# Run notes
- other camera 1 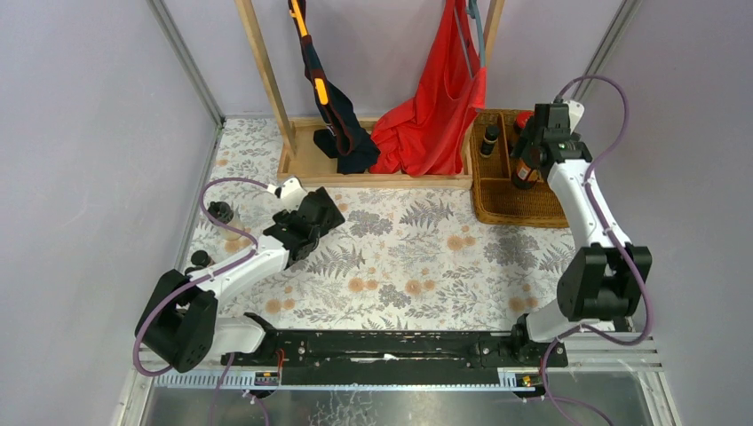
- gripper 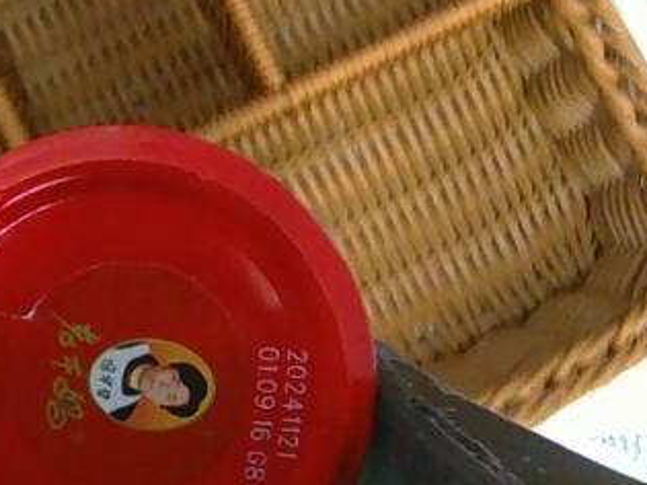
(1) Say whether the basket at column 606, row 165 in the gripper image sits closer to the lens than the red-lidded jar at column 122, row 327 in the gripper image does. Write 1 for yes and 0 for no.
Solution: 0
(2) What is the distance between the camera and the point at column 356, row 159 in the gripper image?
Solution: 13.8 inches
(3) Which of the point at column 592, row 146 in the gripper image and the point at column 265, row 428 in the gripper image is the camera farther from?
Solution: the point at column 592, row 146 in the gripper image
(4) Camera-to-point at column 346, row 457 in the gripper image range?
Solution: 4.5 inches
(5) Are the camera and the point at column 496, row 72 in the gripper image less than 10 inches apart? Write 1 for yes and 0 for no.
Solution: 0
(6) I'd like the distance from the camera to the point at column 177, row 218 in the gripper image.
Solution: 4.3 inches
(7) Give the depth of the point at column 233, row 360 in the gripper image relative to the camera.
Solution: 4.3 inches
